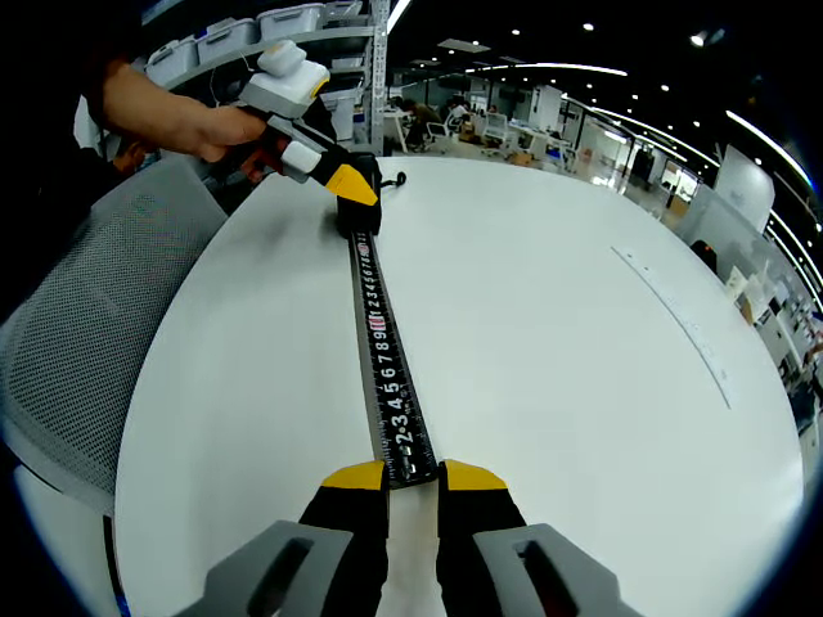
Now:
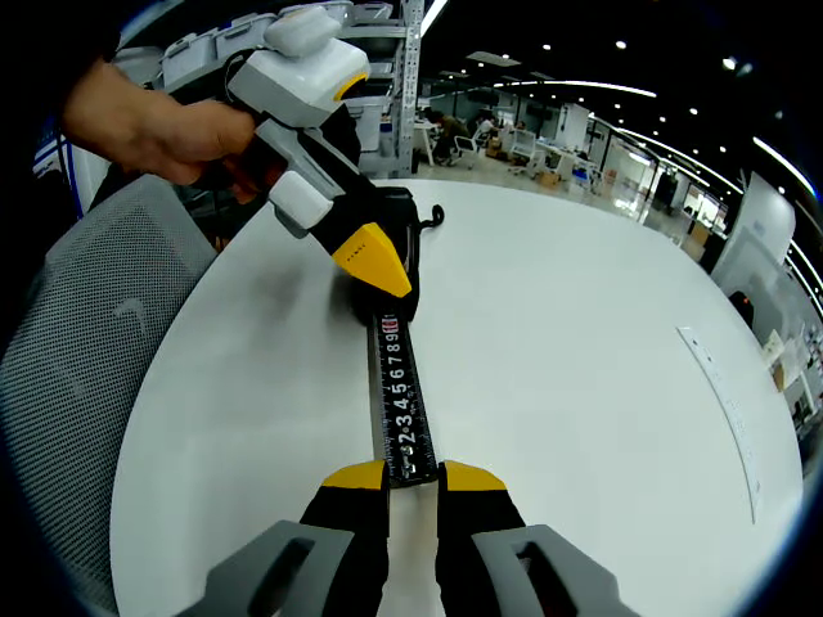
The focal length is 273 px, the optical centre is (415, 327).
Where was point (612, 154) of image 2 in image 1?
[587, 134]
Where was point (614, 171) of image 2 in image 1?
[589, 150]
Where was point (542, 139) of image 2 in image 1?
[514, 121]
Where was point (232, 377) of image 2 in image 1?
[254, 272]
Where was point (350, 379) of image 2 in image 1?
[338, 261]
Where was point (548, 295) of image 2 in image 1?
[484, 218]
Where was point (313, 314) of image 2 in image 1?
[311, 235]
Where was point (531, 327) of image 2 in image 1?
[467, 233]
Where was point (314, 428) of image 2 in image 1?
[314, 285]
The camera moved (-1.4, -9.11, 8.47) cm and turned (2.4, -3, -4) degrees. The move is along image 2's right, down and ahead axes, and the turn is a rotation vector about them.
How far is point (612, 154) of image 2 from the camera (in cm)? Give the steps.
Same point in image 1: (587, 134)
Lens distortion: too large to triangulate
Depth by eye: about 323.7 cm
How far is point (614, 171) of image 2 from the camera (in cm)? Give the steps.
Same point in image 1: (589, 150)
Lens distortion: too large to triangulate
Depth by eye: about 335.4 cm
